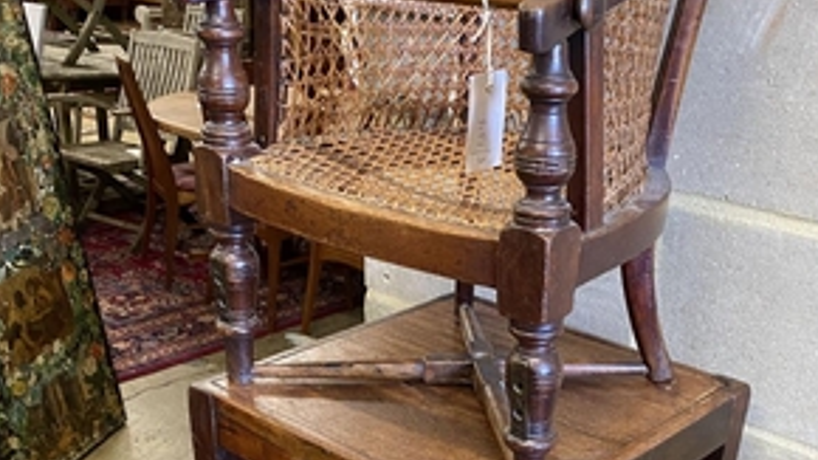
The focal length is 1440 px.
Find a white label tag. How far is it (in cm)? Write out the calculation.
Pixel: (486, 119)
Edge pixels: (480, 170), (492, 71)
Size in pixels = sqrt((492 - 480)^2 + (170 - 71)^2) = 100 px
True size: about 6.6 cm
Depth = focal length * true size / size in pixels = 1440 * 6.6 / 100 = 95.0 cm
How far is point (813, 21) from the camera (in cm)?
108.8
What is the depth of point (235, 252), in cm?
106.0
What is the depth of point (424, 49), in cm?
121.4
